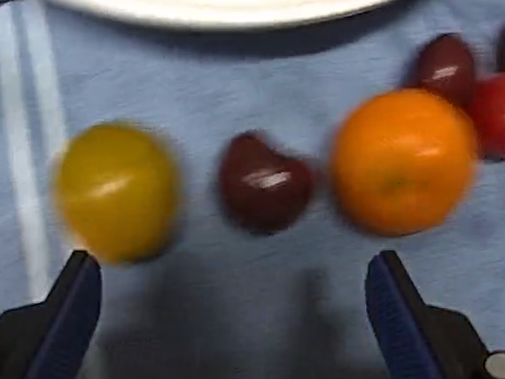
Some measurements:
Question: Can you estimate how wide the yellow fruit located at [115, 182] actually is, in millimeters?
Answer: Somewhere near 34 mm.

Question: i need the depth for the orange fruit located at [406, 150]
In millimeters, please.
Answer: Depth: 147 mm.

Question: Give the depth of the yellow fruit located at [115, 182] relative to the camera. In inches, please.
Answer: Its depth is about 5.7 in.

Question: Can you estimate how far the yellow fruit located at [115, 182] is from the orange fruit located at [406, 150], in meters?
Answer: About 0.080 m, straight-line.

